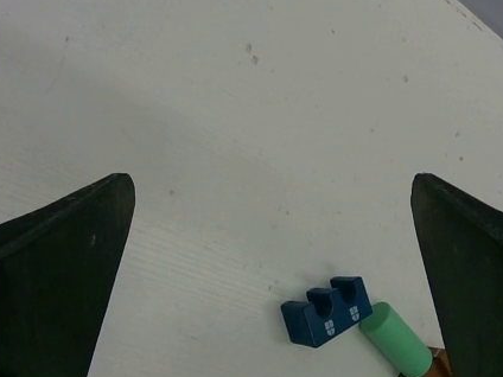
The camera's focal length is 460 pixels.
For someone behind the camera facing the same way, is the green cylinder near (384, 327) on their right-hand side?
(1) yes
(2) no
1
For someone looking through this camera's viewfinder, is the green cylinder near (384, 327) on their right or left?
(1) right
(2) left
1
